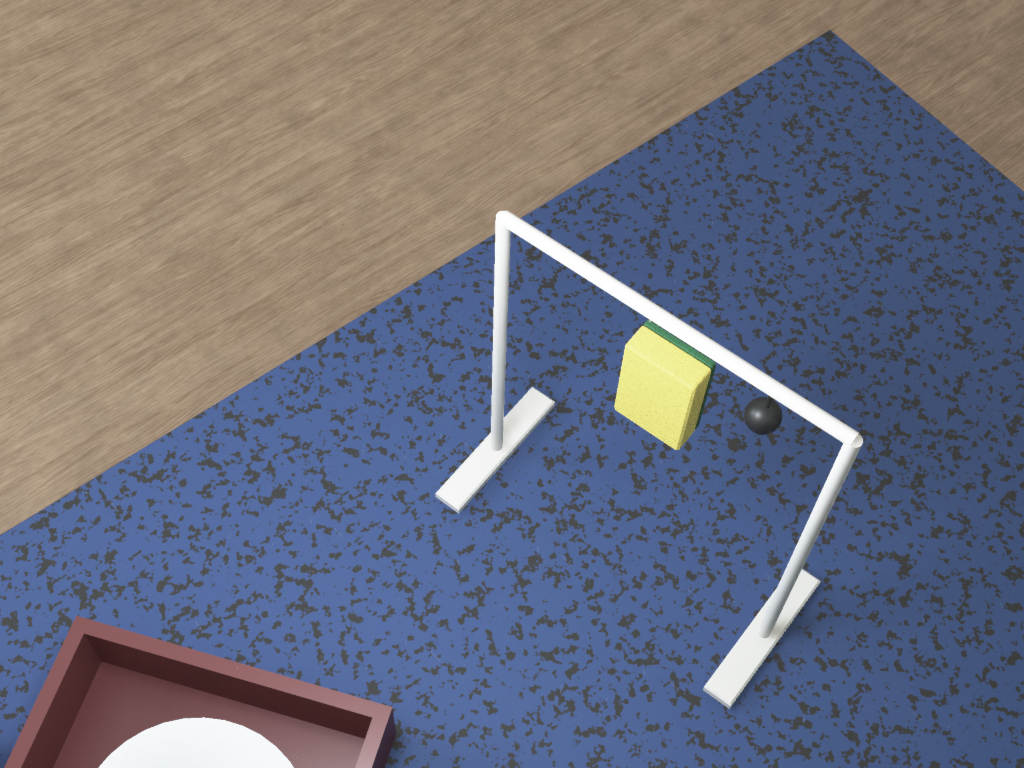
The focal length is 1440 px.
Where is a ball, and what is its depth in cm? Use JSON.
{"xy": [762, 416], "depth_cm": 108.9}
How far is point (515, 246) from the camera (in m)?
1.617
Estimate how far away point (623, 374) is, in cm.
113.5
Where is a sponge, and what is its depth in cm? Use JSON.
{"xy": [663, 384], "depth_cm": 110.7}
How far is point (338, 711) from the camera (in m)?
1.271
